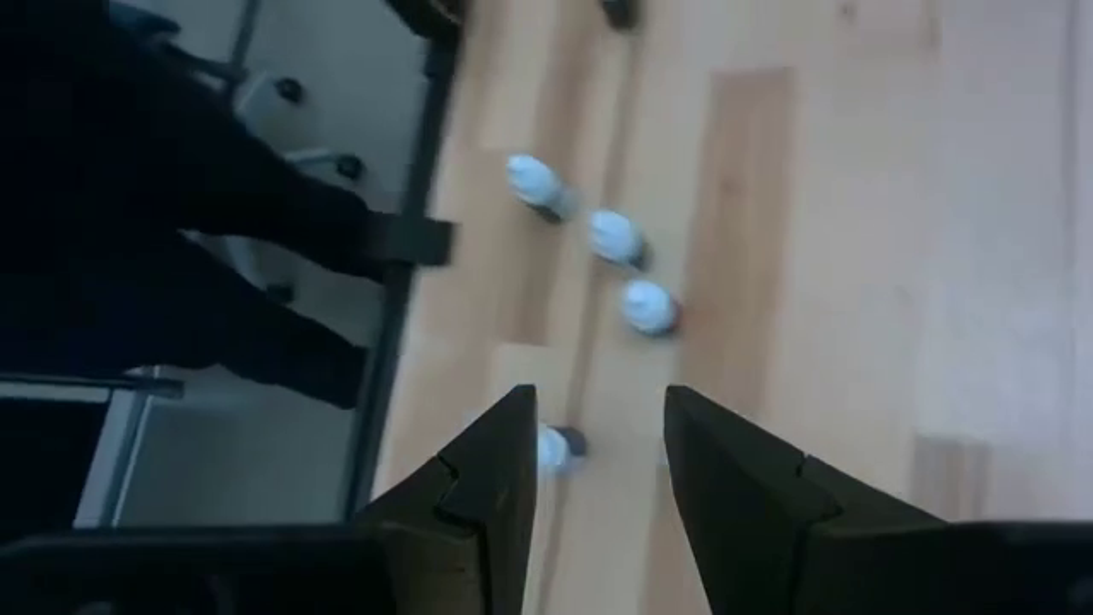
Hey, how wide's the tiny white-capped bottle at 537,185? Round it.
Approximately 2cm.
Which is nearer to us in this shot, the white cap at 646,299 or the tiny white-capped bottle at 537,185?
The white cap, it seems.
